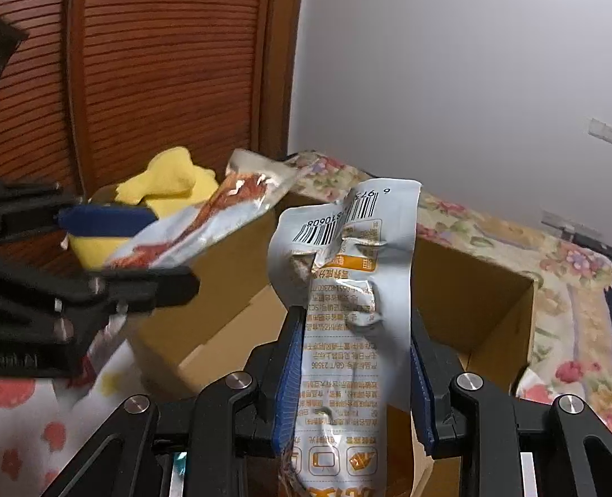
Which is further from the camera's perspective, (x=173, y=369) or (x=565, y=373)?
(x=565, y=373)

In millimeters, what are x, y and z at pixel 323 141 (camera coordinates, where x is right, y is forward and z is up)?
(111, 2265, 725)

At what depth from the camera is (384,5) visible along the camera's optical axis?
1.575 m

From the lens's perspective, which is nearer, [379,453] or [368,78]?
[379,453]

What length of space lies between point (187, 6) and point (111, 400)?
977 millimetres

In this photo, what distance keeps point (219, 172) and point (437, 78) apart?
51.46 inches

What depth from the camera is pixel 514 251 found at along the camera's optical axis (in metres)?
1.014

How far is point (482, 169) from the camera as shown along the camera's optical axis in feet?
5.759

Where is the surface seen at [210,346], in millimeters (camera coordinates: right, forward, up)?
(-106, 355, -106)

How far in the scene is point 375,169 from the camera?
2.152 metres

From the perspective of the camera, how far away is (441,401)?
6.9cm

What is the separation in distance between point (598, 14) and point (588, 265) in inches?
51.95

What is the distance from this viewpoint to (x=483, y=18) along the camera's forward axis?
4.337ft

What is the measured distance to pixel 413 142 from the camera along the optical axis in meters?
1.917

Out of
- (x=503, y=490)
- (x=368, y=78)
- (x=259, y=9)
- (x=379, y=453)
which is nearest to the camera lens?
(x=503, y=490)

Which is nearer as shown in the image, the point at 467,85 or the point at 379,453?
the point at 379,453

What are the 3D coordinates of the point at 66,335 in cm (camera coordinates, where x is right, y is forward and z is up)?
(-6.9, 7.9, -2.5)

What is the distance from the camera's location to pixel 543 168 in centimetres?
153.4

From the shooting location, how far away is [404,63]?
170.1 cm

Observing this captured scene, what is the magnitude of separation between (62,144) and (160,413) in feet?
2.959

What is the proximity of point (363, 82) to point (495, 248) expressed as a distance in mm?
1366

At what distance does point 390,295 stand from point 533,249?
1199 mm

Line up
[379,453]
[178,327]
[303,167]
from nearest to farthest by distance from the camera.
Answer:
[379,453] < [178,327] < [303,167]
